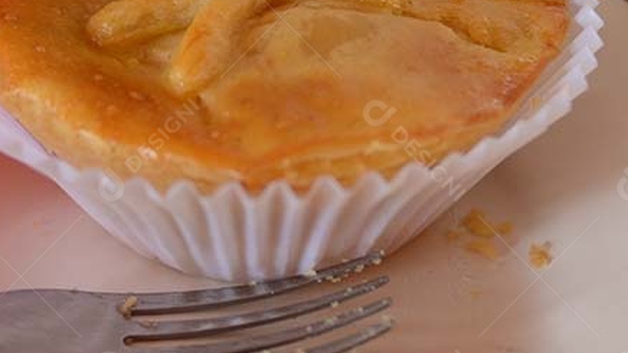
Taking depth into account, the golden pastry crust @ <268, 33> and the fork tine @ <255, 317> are 4 centimeters apart.
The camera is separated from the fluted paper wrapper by 25 centimeters.
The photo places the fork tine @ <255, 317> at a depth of 26 centimeters.
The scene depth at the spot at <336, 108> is 26 centimeters.
